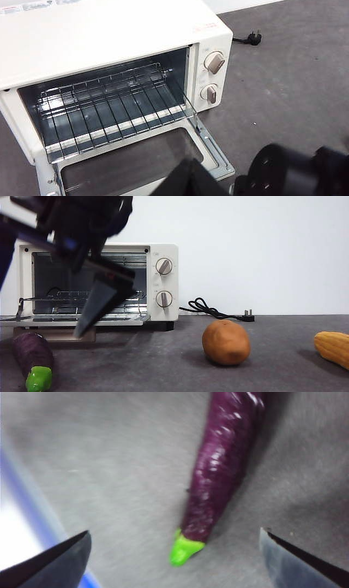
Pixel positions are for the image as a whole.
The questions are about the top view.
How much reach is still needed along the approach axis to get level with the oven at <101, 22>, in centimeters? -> Looks like 42.2 centimeters.
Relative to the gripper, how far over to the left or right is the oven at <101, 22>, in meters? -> Approximately 0.145 meters to the left.
